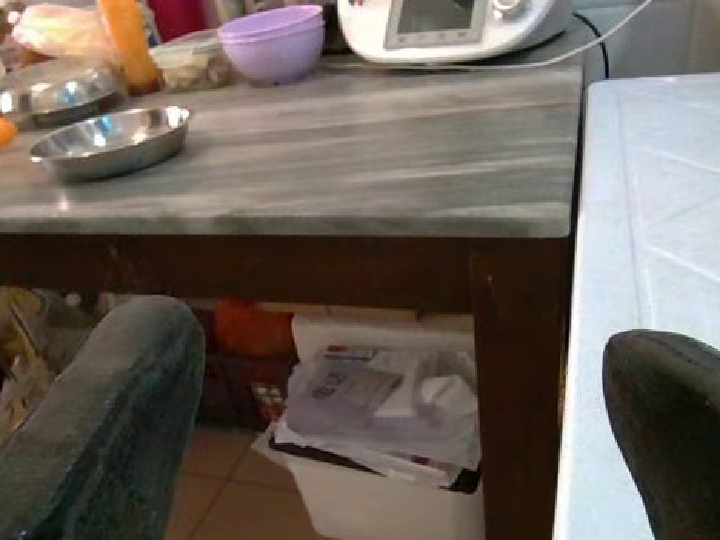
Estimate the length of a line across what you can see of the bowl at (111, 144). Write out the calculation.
Physical size ~ 13.6 cm
Endpoints: (40, 163), (186, 126)
Apparent size = sqrt((186 - 40)**2 + (163 - 126)**2) = 151 px
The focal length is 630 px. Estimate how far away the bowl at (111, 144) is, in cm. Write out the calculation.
Distance from the camera = focal length * physical size / apparent size = 630 * 13.6 / 151 = 56.7 cm
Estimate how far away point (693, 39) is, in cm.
91.4
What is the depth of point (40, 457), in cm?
6.1
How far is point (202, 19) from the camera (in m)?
1.06
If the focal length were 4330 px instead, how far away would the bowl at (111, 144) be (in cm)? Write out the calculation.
Distance from the camera = focal length * physical size / apparent size = 4330 * 13.6 / 151 = 390.0 cm
